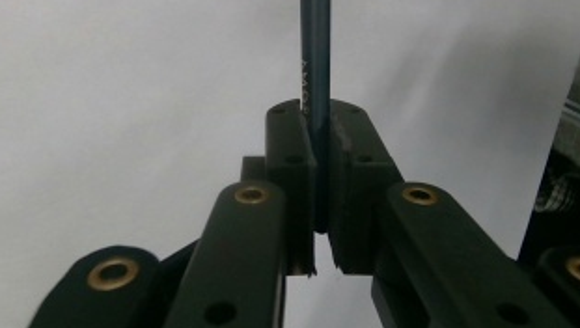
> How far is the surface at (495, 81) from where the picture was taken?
27.1cm
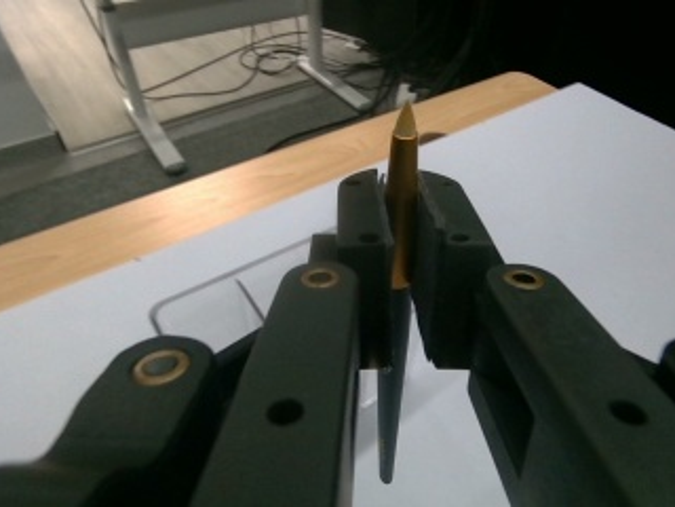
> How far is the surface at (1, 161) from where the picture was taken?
156.0cm
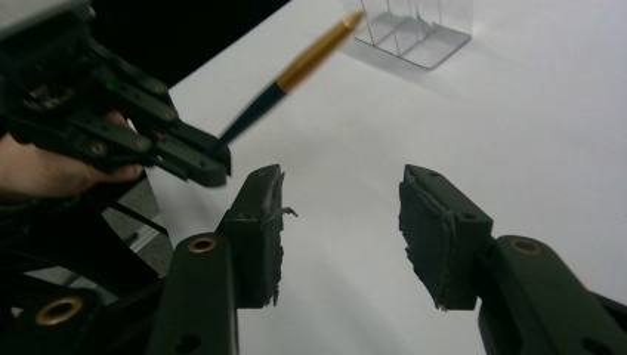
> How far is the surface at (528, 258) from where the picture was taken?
6.5cm
